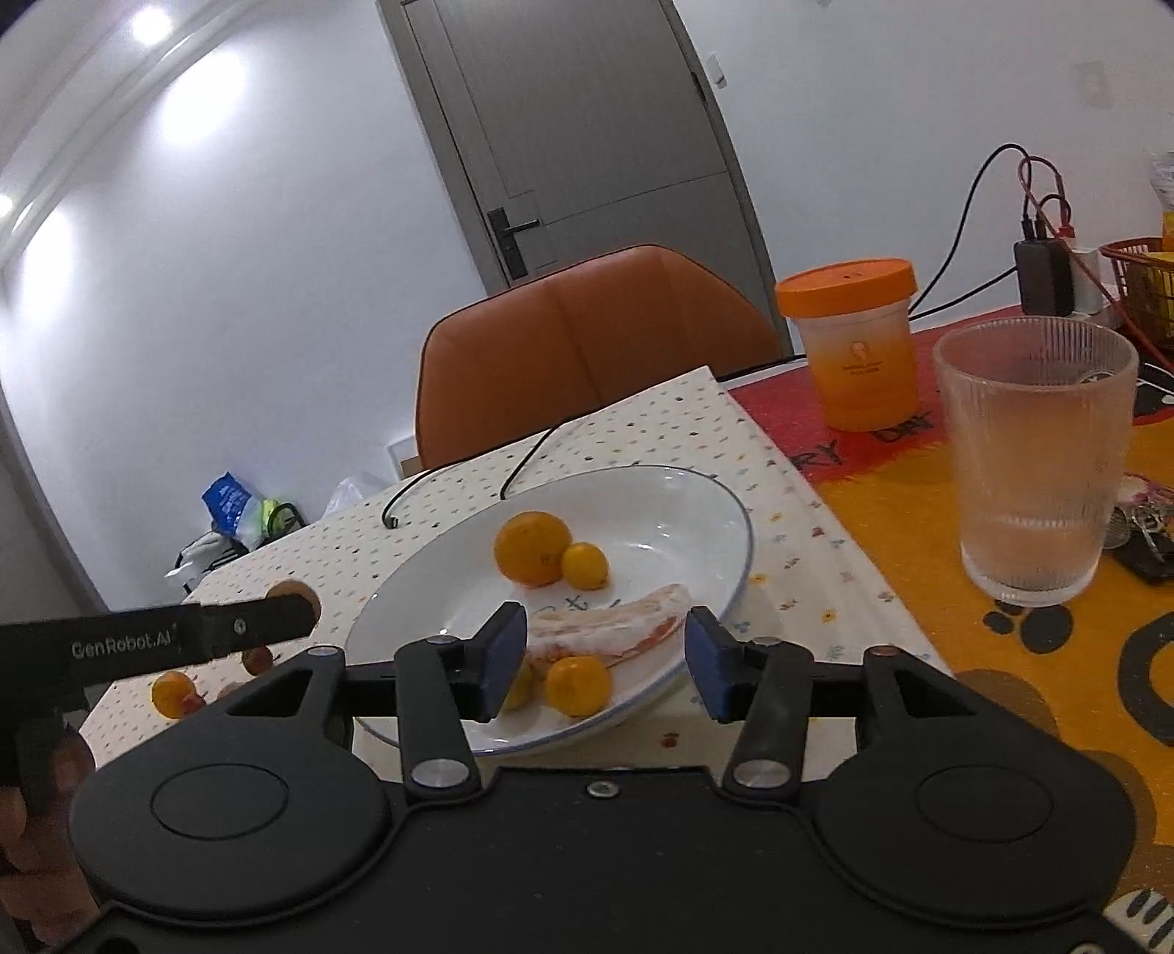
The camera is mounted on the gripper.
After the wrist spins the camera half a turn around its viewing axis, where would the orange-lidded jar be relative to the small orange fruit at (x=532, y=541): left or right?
Left.

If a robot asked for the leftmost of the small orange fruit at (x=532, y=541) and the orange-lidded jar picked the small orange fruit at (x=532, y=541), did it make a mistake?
No.

